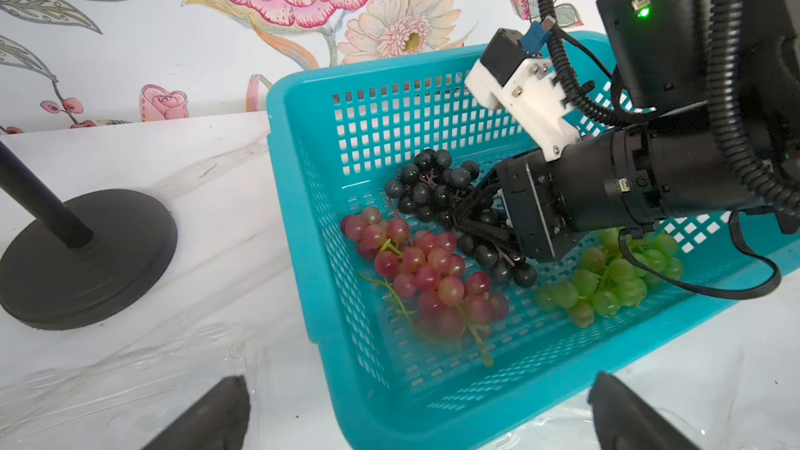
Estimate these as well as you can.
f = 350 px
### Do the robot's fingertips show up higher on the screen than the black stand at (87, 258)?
no

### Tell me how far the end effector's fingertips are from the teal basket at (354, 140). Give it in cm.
approximately 24.6 cm

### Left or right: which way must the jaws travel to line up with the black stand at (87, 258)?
left

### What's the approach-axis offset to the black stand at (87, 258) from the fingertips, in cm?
approximately 15.0 cm

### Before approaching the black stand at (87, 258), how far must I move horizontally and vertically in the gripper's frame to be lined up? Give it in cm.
left: 24.5 cm / down: 6.7 cm

